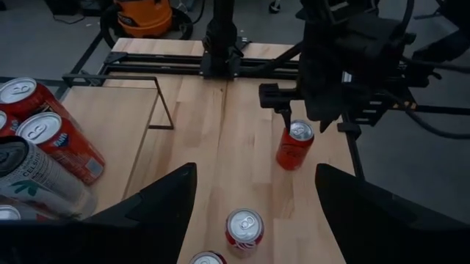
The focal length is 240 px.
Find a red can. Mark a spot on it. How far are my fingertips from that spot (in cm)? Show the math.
Where the fingertips would meet: pixel (258, 175), depth ≈ 11.0 cm
Red can: pixel (244, 224), depth ≈ 37.6 cm
Forward = object depth - fingertip depth = 37.6 - 11.0 = 26.6 cm
Right of the fingertips ≈ 0.2 cm
Down from the fingertips ≈ 12.4 cm
Distance = sqrt(forward^2 + right^2 + down^2) = sqrt(26.6^2 + 0.2^2 + 12.4^2) = 29.3 cm
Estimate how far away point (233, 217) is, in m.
0.383
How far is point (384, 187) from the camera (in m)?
1.465
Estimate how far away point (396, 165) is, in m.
1.555
